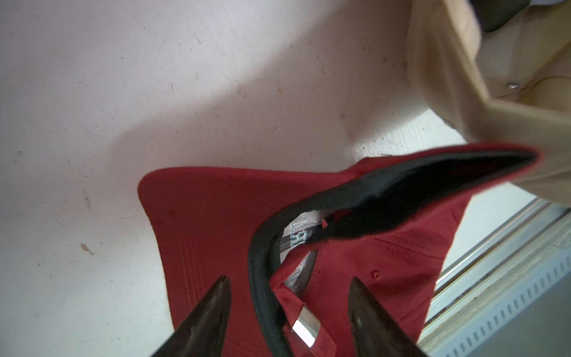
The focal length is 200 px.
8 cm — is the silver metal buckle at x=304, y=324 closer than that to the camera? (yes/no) No
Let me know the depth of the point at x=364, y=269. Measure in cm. Around 17.0 cm
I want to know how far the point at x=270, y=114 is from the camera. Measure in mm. Around 152 mm
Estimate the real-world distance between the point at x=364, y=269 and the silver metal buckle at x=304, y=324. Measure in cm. Around 6.5 cm
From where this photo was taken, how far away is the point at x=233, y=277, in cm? Around 16.2 cm
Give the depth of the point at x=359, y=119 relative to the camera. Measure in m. Around 0.167 m
